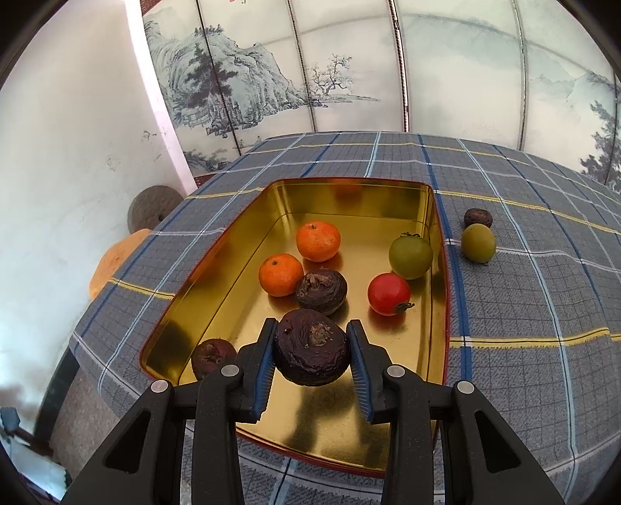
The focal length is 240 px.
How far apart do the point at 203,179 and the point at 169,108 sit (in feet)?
1.95

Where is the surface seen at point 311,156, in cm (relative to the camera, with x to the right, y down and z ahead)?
(-0.1, -21.4, 44.6)

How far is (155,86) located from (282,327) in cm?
180.4

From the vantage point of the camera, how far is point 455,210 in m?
0.25

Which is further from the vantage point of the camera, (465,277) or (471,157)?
(471,157)

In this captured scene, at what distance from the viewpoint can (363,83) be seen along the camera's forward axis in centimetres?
73.6

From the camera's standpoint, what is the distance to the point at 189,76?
0.94 meters

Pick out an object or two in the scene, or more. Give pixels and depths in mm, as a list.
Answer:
- green tomato (410, 251): 173 mm
- green fruit (478, 243): 172 mm
- gold tin (186, 295): 163 mm
- dark wrinkled passion fruit (311, 346): 98 mm
- red tomato (389, 294): 156 mm
- painted folding screen (349, 66): 710 mm

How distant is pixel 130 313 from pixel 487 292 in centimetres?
37.2

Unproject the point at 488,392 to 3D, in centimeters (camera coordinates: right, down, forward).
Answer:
(11.9, 8.6, 10.9)

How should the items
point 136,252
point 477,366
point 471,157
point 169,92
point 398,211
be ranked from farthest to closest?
point 169,92 > point 471,157 > point 136,252 > point 398,211 > point 477,366

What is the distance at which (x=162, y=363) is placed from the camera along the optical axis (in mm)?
137

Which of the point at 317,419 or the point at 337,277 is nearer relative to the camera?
the point at 317,419

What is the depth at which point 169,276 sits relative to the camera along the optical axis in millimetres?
253

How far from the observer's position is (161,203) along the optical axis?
130.0 centimetres

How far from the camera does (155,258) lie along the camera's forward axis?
0.945 ft

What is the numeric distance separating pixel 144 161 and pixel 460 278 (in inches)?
68.37

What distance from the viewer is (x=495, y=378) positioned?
0.11 metres
